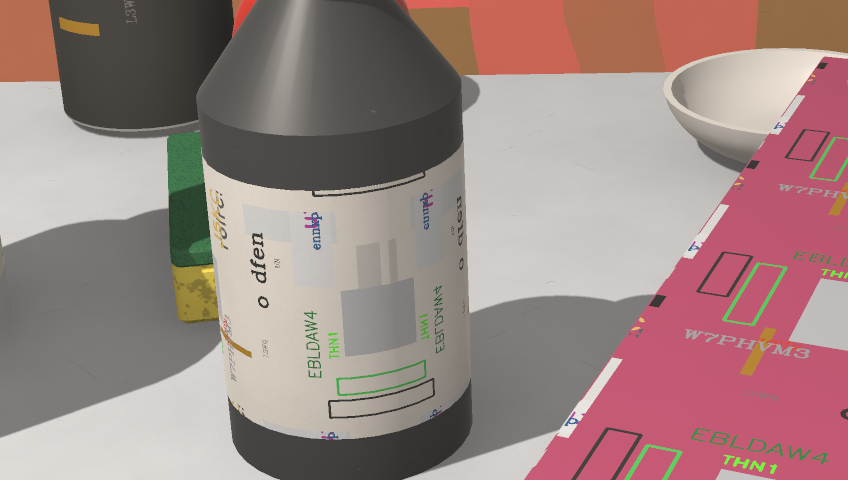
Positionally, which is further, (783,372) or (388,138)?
(388,138)

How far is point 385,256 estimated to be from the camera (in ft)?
1.30

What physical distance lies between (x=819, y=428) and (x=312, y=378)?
13.4cm

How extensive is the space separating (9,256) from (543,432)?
8.52 inches

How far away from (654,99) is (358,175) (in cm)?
31.3

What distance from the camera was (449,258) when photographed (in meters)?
0.41

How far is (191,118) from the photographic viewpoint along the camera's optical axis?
660 millimetres

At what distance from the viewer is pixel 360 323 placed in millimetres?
403

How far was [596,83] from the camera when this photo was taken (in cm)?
69.7

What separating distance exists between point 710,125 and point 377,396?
0.725ft

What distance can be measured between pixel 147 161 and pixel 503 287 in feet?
0.59

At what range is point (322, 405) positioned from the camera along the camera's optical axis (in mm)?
412

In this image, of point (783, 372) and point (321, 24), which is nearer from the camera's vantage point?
point (783, 372)

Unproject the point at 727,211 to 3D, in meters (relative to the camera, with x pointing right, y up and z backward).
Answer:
(0.080, 0.008, -0.431)

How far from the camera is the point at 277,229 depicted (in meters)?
0.39

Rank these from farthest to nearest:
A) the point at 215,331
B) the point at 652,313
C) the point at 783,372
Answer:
the point at 215,331 → the point at 652,313 → the point at 783,372

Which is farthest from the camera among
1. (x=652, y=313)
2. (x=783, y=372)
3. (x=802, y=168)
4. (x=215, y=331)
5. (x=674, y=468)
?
(x=215, y=331)

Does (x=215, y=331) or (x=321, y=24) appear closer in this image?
(x=321, y=24)

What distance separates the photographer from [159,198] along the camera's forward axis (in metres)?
0.60

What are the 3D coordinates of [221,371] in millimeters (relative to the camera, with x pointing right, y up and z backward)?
(-60, -39, -482)

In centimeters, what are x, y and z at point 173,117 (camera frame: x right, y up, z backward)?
(-10.1, 4.9, -65.6)

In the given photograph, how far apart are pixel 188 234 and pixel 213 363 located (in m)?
0.05

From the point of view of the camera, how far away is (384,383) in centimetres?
41.2
